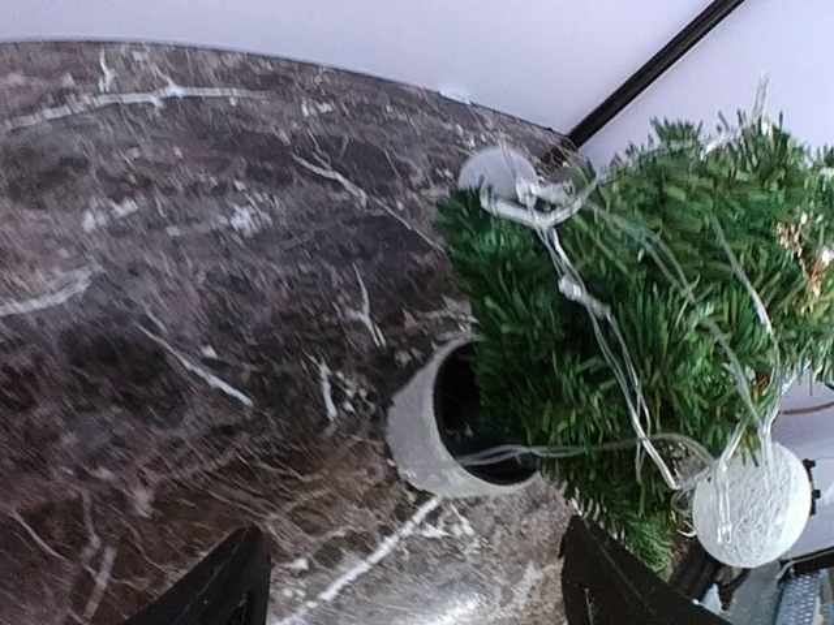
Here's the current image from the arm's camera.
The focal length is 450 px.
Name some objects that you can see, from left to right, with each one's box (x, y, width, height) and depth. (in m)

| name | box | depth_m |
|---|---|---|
| green artificial garland | [438, 120, 396, 450] | 0.170 |
| white cable | [481, 77, 292, 413] | 0.138 |

